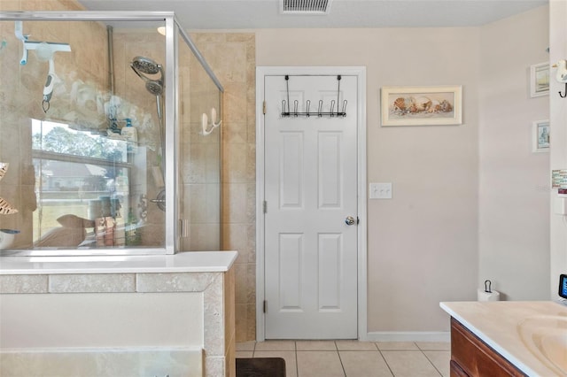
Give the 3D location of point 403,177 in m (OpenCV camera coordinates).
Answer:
(0.96, -0.09, 2.50)

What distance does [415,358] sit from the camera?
2254mm

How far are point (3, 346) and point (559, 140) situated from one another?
2.23m

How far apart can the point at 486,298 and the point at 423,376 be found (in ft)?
2.54

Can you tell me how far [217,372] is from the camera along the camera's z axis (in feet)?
3.44

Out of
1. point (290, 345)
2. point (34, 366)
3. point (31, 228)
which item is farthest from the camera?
point (290, 345)

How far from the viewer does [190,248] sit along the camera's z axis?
4.96ft

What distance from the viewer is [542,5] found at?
218cm

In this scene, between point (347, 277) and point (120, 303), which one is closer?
point (120, 303)

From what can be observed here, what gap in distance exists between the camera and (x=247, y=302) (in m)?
2.48

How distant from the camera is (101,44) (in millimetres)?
1468

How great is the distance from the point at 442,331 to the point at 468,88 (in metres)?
1.93

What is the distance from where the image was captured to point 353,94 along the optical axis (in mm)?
2480

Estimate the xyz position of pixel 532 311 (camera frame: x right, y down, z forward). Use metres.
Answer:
(0.89, 0.44, 1.11)

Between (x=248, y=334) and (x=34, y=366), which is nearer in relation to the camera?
(x=34, y=366)

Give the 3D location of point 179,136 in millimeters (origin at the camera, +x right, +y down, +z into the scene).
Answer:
(-456, -227, 1371)

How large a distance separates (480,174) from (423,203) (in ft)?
1.62

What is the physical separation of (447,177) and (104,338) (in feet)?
8.09

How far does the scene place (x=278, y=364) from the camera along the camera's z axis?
1574 millimetres

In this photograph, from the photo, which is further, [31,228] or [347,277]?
[347,277]

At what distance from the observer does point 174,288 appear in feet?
3.40

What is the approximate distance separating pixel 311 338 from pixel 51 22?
8.30ft

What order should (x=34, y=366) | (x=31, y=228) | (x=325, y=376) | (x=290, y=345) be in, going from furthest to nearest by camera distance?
(x=290, y=345) → (x=325, y=376) → (x=31, y=228) → (x=34, y=366)
